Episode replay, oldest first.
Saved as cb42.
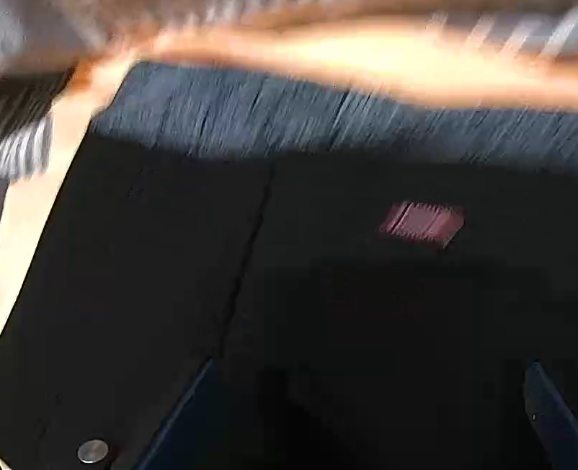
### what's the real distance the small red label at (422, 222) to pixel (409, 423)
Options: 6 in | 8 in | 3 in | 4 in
3 in

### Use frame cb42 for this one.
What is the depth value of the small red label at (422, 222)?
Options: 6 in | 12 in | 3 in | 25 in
6 in

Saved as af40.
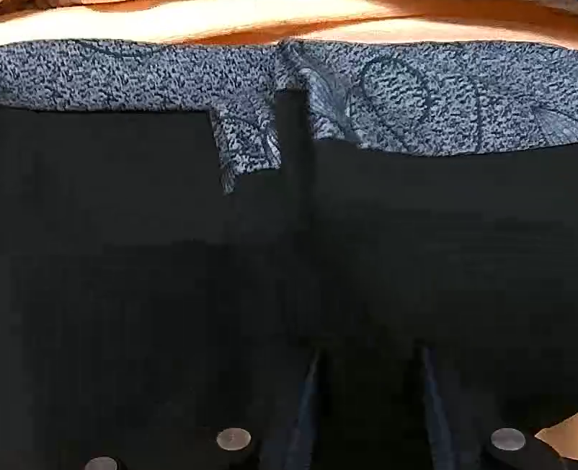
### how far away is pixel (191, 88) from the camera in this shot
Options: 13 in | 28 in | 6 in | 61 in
6 in

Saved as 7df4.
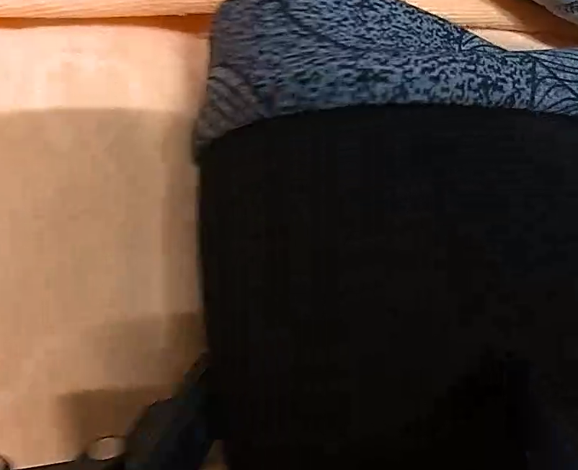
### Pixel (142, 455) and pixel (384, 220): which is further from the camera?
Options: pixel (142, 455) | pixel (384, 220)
pixel (384, 220)

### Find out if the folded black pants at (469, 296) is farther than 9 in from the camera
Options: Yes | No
No

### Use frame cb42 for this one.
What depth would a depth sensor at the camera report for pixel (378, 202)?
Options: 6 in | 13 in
6 in

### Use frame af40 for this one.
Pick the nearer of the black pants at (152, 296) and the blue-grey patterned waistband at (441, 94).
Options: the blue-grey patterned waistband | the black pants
the black pants

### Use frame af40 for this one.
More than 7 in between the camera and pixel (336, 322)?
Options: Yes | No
No

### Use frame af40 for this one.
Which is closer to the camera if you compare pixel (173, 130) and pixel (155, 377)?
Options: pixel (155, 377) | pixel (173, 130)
pixel (155, 377)

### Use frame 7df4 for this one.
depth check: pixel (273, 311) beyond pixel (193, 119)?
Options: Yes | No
No

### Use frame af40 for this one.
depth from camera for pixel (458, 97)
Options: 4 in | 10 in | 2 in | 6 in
6 in

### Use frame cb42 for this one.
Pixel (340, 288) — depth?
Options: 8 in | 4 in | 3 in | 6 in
6 in

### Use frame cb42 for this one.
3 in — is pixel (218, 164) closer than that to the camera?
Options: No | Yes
No

